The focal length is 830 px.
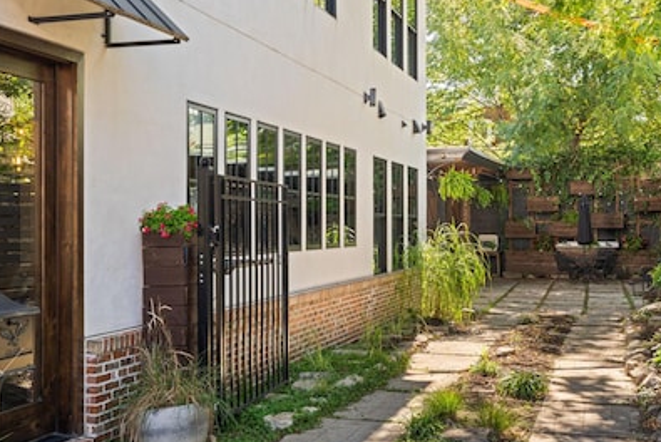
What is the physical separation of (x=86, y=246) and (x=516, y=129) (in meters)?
16.2

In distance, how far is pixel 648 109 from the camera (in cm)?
1917

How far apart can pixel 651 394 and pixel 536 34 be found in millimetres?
15259

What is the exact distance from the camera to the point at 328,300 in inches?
371

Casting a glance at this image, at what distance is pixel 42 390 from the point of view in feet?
16.0

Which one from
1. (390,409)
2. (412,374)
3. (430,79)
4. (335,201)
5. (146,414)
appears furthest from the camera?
(430,79)

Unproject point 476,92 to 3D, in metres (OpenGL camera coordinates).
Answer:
(4.72, 4.15, -26.65)

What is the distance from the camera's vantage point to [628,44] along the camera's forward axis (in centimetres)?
981

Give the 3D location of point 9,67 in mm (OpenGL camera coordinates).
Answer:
(-1768, 844, -4583)

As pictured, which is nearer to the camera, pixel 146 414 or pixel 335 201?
pixel 146 414

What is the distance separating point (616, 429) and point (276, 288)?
300cm

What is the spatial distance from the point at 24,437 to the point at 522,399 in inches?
157

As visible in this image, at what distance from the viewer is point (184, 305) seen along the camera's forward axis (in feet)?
18.2

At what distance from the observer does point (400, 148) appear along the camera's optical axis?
43.6 feet

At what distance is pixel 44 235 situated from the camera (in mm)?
4918

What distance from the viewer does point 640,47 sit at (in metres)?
10.1

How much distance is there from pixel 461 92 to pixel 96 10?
22.7 meters

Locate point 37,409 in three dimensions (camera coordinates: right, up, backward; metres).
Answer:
(-1.69, -1.09, -4.83)

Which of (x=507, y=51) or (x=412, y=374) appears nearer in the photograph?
(x=412, y=374)

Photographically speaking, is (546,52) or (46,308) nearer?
(46,308)

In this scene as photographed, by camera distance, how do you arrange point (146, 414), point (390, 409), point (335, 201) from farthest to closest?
1. point (335, 201)
2. point (390, 409)
3. point (146, 414)

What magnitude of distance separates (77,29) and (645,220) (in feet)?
53.8

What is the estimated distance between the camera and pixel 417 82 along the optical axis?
14.6m
